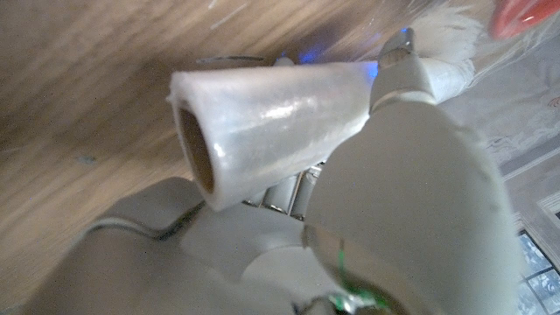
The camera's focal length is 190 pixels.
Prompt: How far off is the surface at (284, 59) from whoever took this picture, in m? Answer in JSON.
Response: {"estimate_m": 0.115}

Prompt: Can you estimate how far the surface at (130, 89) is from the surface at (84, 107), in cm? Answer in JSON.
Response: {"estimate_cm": 2.0}

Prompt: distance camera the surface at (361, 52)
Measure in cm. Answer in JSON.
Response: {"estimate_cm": 15.5}

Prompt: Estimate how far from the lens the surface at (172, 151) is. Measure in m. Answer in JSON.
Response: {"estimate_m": 0.140}

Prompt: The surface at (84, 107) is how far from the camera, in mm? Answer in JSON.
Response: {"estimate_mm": 86}

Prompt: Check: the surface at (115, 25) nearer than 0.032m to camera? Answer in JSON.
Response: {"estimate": false}

